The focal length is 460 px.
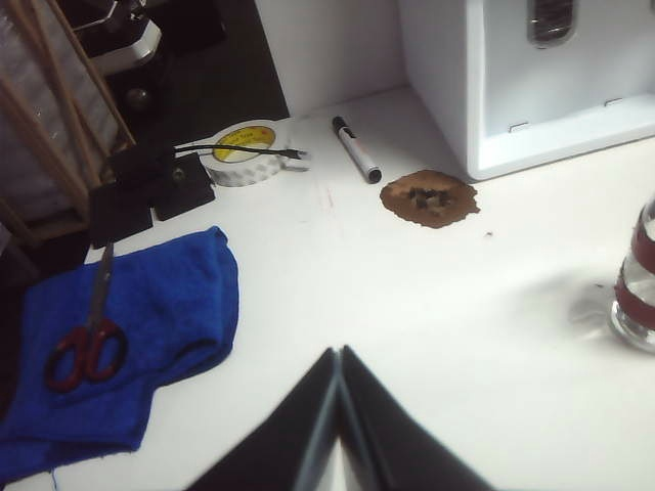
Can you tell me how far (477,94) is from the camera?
0.415 m

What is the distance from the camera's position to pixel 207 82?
313.3 centimetres

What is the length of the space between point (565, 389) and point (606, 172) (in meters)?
0.240

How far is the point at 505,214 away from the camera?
1.453ft

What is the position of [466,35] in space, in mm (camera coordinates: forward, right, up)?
(386, 107, 175)

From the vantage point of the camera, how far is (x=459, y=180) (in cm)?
49.1

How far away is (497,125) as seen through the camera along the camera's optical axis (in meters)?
0.489

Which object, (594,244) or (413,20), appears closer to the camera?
(594,244)

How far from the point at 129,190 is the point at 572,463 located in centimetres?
53.1

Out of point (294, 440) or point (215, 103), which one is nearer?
point (294, 440)

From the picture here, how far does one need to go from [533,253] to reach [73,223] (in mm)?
2422

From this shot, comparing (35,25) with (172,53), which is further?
(172,53)

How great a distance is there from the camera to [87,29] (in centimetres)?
288.6

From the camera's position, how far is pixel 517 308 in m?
0.369

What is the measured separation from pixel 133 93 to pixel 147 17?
0.637 m

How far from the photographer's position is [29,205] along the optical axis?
2227mm

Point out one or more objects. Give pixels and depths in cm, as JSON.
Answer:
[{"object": "marker pen", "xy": [355, 148], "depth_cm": 55.9}, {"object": "blue cloth", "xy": [169, 307], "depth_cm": 41.3}]

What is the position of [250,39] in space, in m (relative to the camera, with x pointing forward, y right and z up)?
(3.456, -0.641, 1.542)
